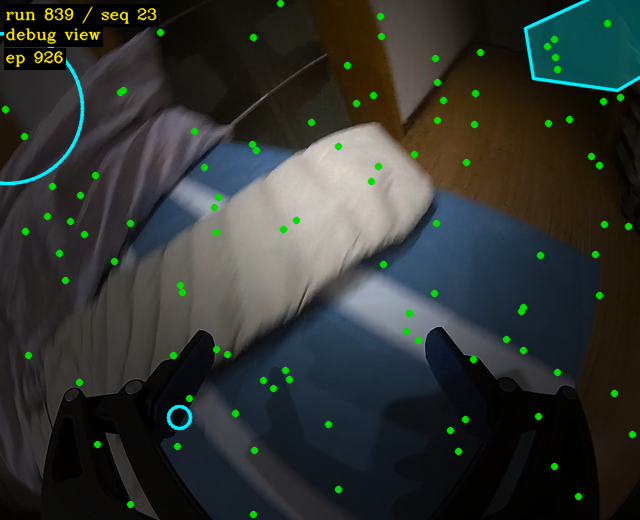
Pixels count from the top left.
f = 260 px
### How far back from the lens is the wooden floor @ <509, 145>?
997 millimeters

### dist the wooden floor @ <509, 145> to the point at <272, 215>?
1445 millimeters

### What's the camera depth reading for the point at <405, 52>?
999 millimeters

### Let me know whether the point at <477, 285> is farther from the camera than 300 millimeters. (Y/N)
N

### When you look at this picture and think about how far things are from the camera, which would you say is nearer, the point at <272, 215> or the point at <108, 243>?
the point at <272, 215>

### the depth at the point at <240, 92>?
809 millimeters

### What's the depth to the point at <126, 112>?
264 millimeters

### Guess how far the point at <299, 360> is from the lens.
138 millimeters

